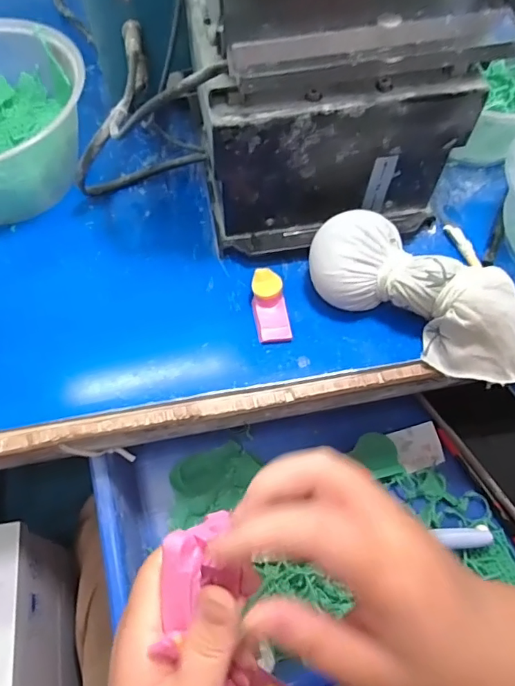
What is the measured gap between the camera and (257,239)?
35.3cm

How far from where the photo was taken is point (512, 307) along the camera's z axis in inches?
11.73

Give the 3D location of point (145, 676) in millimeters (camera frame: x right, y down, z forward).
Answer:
(-46, 138, 190)

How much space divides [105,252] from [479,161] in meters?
0.301

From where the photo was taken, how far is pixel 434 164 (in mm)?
335

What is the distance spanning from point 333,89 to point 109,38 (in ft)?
0.658

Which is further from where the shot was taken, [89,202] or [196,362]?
[89,202]

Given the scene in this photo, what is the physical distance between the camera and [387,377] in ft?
1.060

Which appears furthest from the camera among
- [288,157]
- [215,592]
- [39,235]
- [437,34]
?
[39,235]

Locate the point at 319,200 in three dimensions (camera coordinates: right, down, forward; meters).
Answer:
(0.041, -0.096, 0.345)

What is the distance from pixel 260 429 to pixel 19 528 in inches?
9.03

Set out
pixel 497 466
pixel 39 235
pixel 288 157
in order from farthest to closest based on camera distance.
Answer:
pixel 497 466 → pixel 39 235 → pixel 288 157

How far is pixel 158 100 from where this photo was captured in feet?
0.871

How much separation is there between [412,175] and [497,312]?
0.109m

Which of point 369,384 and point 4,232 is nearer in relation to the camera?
point 369,384

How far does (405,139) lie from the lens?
307 millimetres

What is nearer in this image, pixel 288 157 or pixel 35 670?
pixel 288 157

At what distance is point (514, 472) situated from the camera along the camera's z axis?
445 millimetres

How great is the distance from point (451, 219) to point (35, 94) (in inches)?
13.75

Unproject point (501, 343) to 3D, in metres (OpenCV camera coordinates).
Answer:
(0.143, 0.002, 0.301)

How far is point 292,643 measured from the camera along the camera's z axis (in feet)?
0.565

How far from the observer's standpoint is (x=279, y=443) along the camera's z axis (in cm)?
42.3

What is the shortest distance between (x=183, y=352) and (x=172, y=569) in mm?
152
